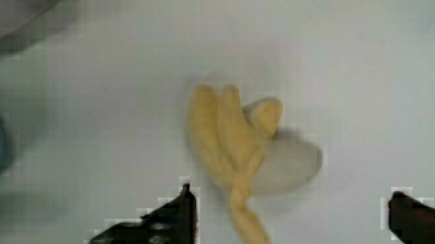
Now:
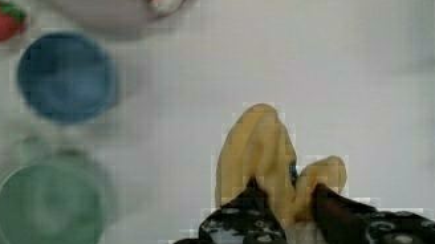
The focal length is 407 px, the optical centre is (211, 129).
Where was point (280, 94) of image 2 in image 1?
[359, 15]
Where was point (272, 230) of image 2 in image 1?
on the gripper
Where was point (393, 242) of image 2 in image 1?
on the gripper
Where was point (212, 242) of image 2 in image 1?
on the gripper
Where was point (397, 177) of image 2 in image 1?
out of view
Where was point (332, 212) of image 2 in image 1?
on the gripper
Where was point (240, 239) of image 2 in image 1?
on the gripper
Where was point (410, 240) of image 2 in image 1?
on the gripper
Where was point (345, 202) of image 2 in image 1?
on the gripper
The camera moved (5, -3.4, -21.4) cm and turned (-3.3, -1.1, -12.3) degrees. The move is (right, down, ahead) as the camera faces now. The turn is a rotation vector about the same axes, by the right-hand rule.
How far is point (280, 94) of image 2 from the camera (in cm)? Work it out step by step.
Same point in image 1: (359, 15)
Lens distortion: small
Corrected for the turn = (359, 15) rotated by (3.3, 1.1, 12.3) degrees = (394, 25)
Parallax in x = 394 - 280 = 114 px
Pixels from centre = 394 - 211 = 183 px
Depth = (focal length * move right - pixels from centre * move ahead) / parallax = (407 * 5 - 183 * (-21.4)) / 114 = (2035 - (-3916.2)) / 114 = 5951.2 / 114 = 52.2 cm
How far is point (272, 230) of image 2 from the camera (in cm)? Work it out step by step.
Same point in image 1: it moves with the camera, so can't triangulate
Depth by eye ~ 12.0 cm
